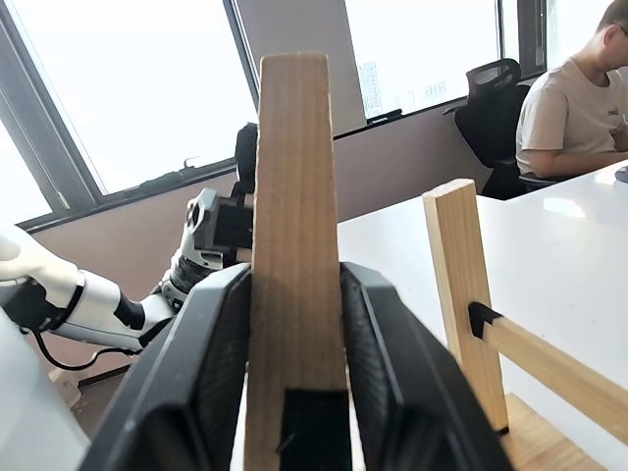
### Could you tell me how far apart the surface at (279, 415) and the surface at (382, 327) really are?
1.6 in

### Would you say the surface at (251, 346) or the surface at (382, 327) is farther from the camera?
the surface at (251, 346)

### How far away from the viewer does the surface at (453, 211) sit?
7.7 in

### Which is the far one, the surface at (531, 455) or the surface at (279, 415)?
the surface at (531, 455)

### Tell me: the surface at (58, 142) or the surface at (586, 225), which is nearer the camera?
the surface at (586, 225)

